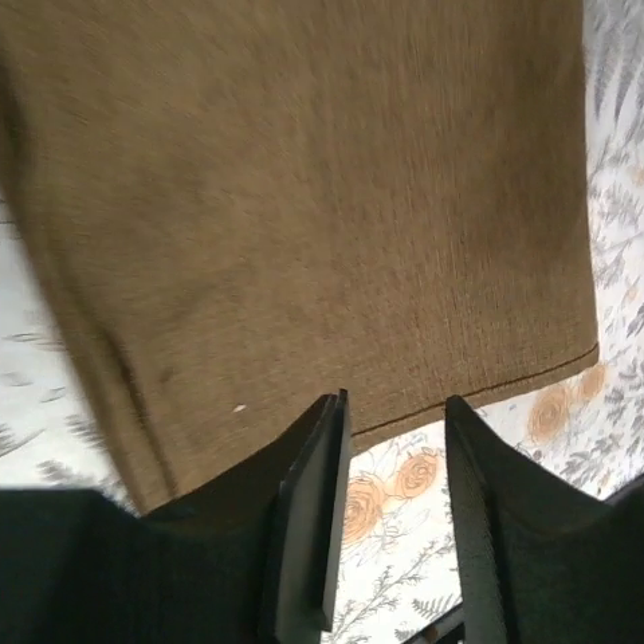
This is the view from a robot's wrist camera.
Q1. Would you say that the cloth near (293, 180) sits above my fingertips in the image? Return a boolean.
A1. True

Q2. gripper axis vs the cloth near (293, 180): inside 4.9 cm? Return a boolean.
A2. True

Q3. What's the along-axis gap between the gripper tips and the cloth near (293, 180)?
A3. 9.8 cm

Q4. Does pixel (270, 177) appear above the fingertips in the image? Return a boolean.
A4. True

